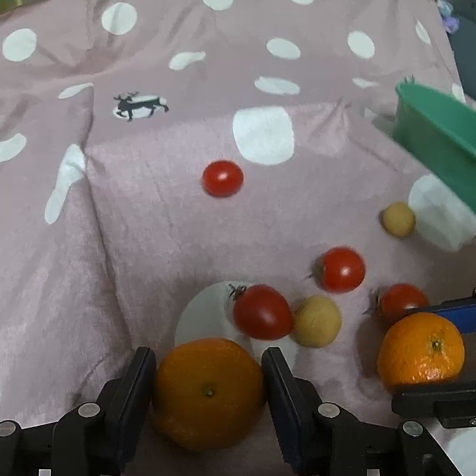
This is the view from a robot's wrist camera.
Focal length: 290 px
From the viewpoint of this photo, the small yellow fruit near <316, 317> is 13.8 cm away.
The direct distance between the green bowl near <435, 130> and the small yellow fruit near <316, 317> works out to 19.6 cm.
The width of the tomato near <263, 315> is 3.0 cm.
